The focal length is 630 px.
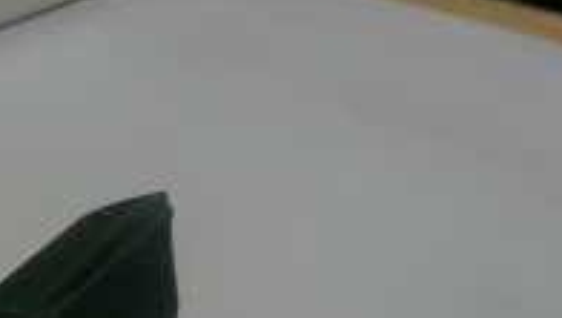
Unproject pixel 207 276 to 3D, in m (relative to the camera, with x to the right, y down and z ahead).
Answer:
(-0.029, 0.047, 0.255)

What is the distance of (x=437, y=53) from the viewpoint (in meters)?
0.407

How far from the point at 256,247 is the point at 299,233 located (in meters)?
0.020

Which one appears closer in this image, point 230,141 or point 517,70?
point 230,141

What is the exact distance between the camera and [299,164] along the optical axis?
313 millimetres

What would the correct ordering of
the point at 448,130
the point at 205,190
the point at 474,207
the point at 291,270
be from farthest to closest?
the point at 448,130, the point at 205,190, the point at 474,207, the point at 291,270

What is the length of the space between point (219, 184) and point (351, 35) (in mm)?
180

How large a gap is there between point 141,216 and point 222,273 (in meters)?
0.174

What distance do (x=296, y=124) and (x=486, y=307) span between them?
0.154 meters

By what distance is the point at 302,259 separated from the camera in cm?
25.8

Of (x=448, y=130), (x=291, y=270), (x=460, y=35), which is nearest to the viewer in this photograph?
(x=291, y=270)

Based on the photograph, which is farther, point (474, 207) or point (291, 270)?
point (474, 207)

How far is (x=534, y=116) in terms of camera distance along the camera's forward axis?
33.7 cm

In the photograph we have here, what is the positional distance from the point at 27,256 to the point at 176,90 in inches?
5.66

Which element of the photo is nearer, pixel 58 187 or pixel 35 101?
pixel 58 187

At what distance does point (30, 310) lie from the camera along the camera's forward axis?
6.6 cm

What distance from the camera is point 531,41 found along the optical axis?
417mm

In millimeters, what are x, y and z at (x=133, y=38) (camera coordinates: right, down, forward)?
(-97, -81, 444)

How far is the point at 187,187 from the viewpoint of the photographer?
0.303 m

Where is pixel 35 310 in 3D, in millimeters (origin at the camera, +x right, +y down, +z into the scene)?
(-24, 15, 66)

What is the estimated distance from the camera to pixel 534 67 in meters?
0.386

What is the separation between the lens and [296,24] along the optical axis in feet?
1.485

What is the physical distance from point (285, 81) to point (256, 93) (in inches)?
0.82
